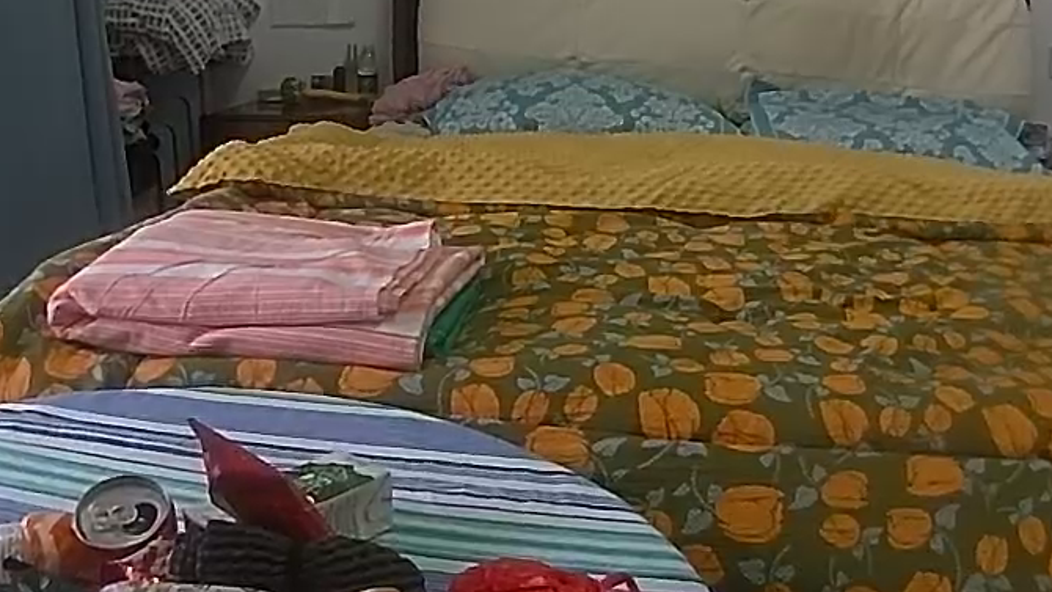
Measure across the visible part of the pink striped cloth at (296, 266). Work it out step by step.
True size ~ 32.2 cm
Opposite edges: (81, 271), (420, 264)
Size in pixels = sqrt((420 - 81)**2 + (271 - 264)**2) = 339 px
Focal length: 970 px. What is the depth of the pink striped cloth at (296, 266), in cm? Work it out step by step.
Depth = focal length * true size / size in pixels = 970 * 32.2 / 339 = 92.1 cm
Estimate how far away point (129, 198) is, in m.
2.313
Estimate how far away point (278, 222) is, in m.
1.030
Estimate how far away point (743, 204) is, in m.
1.362
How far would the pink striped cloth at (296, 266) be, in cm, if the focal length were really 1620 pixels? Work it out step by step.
Depth = focal length * true size / size in pixels = 1620 * 32.2 / 339 = 153.9 cm
